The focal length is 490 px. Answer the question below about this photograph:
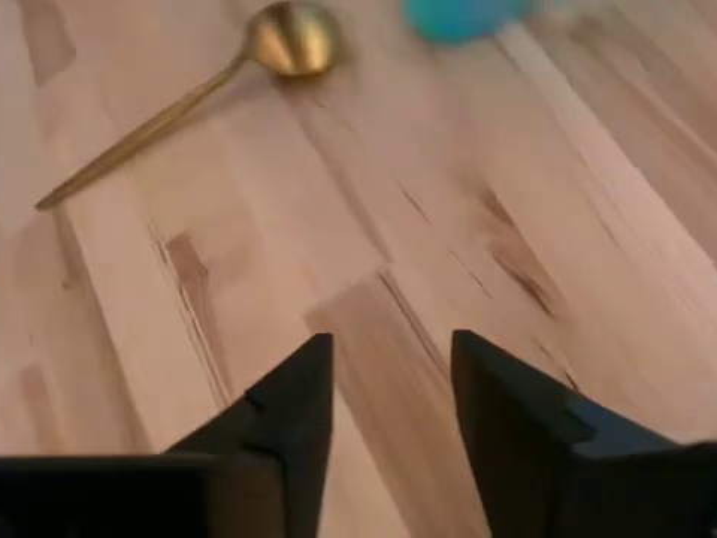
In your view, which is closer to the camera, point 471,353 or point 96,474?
point 96,474

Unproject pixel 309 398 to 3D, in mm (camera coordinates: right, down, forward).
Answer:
(-7, 19, 72)

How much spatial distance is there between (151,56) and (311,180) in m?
0.12

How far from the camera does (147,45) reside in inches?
9.50

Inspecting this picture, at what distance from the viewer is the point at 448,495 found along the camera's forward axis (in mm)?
170

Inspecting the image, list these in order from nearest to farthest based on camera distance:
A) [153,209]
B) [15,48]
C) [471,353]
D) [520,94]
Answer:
1. [471,353]
2. [520,94]
3. [153,209]
4. [15,48]

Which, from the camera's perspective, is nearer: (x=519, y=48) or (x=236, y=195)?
(x=519, y=48)

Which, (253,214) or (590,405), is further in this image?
(253,214)

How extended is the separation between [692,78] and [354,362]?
15.5 cm

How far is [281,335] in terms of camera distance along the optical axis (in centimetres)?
19.7

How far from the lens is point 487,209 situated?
181mm

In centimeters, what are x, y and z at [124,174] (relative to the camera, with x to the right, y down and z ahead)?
(-11.5, -4.6, 23.3)

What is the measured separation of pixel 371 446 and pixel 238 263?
9.3 centimetres

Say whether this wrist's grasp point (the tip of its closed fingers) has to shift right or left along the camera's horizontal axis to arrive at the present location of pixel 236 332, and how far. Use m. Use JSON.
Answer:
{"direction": "left", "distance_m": 0.059}

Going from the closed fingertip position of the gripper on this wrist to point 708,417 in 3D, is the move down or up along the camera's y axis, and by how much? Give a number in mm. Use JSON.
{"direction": "down", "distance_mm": 28}

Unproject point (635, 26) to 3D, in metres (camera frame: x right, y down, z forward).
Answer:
(0.100, -0.088, 0.175)

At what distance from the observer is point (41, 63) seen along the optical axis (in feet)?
0.86

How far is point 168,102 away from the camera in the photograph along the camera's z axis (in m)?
0.23

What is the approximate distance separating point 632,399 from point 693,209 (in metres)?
0.07

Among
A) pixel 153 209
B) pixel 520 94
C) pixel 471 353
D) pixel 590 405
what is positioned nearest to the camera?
pixel 590 405

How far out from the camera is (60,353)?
0.749 ft

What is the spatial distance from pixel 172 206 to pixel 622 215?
18.5cm

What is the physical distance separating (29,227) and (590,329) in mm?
267

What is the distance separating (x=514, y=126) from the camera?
0.597 feet

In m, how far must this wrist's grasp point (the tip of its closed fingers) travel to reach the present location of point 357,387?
0.08

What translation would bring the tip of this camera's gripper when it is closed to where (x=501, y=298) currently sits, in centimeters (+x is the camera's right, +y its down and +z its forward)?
(4.3, -0.8, 6.5)

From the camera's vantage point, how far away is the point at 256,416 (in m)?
0.07
